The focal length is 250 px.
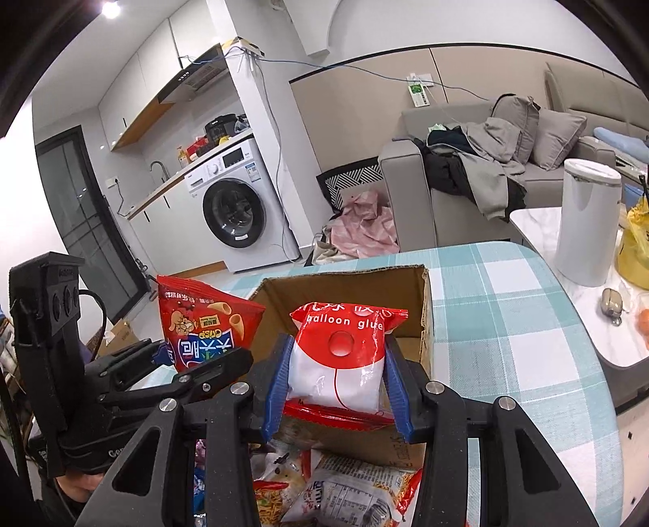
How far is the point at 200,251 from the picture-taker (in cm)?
212.2

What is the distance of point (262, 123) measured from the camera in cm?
123.2

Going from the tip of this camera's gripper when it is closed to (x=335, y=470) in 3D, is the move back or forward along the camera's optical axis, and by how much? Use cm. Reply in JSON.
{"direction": "forward", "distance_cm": 3.0}

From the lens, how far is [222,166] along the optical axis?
1.480 m

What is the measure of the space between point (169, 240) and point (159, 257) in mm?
406

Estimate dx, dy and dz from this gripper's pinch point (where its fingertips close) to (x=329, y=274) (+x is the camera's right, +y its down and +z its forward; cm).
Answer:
(-0.9, -4.3, 15.5)

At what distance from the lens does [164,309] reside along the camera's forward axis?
135 mm

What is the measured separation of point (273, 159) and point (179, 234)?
132.5cm

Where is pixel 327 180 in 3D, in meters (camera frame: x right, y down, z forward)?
(-0.078, -0.869, 2.047)

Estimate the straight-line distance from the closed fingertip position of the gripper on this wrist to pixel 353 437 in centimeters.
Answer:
7.7

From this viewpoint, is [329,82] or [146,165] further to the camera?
[146,165]

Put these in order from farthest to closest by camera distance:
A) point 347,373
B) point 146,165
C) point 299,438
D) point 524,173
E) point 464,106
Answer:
point 146,165 > point 464,106 > point 524,173 > point 299,438 > point 347,373

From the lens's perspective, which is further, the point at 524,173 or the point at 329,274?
the point at 524,173

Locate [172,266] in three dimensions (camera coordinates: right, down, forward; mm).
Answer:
(-1848, -156, 2369)

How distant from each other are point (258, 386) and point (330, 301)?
0.229m

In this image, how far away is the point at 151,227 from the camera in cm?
208.6

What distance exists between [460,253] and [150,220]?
278.4 cm

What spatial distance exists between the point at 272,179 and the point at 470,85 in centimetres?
173.3

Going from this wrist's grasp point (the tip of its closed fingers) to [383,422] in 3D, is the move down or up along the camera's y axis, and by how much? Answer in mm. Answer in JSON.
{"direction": "down", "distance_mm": 26}

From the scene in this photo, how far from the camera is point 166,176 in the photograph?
221.3 cm

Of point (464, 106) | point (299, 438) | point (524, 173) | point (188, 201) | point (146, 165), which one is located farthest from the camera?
point (146, 165)

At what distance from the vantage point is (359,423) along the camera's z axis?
3.74 inches

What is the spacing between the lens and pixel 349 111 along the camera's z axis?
1.652 m

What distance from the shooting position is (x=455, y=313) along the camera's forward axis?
0.326 m

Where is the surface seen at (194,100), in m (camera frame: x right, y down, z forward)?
(-1.398, -1.773, 1.667)

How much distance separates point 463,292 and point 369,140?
184.9 centimetres

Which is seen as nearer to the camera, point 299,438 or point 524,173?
point 299,438
